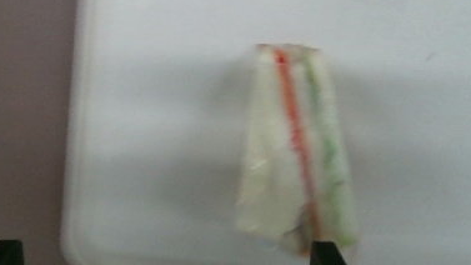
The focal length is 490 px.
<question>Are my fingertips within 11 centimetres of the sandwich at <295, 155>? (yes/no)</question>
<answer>No</answer>
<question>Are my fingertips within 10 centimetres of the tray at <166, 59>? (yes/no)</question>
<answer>No</answer>
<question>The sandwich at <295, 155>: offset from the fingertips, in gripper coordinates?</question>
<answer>Right: 8.1 centimetres, down: 3.2 centimetres, forward: 20.7 centimetres</answer>
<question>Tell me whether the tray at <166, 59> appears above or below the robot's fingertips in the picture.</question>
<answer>Above</answer>
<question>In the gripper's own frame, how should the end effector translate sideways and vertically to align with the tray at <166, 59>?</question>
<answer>Left: 1.7 centimetres, up: 4.3 centimetres</answer>
